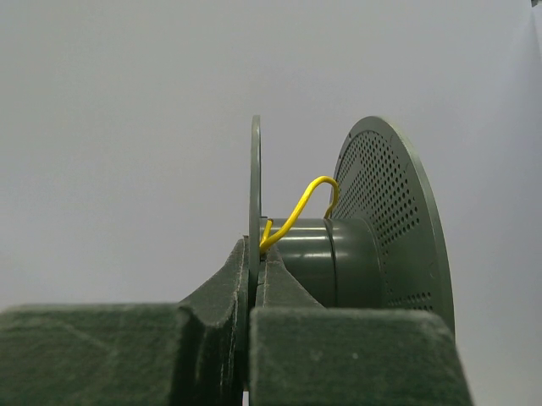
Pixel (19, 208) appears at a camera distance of 0.587 meters.
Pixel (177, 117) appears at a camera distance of 0.594 meters.
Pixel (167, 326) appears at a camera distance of 0.037 meters.
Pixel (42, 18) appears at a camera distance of 0.550 meters.
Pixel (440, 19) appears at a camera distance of 0.605 meters.
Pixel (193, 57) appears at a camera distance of 0.579 meters.
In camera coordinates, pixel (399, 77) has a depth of 0.618 meters.
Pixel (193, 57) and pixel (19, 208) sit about 0.411 meters from each other.
